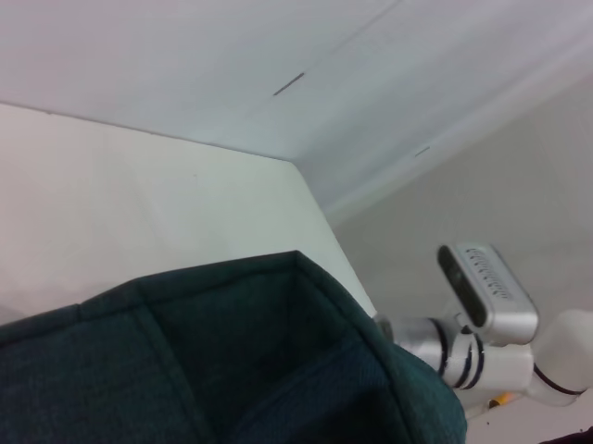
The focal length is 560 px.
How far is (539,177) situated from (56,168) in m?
1.202

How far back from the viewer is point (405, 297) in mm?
1528

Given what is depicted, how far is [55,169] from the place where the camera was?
442mm

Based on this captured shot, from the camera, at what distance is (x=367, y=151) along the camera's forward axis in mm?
1026

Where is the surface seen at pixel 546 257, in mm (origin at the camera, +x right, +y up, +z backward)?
(623, -80, -1390)

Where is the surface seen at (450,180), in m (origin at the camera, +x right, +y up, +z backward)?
(0.406, 0.112, -1.436)

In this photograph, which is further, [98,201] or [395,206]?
[395,206]

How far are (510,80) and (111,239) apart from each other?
2.723 ft

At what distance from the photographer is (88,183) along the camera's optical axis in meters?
0.467

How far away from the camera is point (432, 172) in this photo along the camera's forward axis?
1446mm

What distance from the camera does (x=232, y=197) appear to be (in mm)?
668

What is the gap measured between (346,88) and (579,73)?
2.523 feet

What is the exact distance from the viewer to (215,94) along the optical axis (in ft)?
1.874

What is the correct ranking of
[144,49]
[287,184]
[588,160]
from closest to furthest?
1. [144,49]
2. [287,184]
3. [588,160]

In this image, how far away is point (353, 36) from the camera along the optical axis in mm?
592

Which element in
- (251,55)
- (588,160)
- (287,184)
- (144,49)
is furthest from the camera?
(588,160)

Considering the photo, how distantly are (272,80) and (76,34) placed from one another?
0.796 feet

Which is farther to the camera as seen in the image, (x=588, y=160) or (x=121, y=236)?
(x=588, y=160)

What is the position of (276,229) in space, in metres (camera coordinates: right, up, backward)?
(-0.018, -0.007, -0.726)

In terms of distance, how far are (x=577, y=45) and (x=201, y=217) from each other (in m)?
0.798

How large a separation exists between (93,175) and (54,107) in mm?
62

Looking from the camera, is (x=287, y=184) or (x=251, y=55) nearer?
(x=251, y=55)

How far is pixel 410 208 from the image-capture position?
1.484 meters
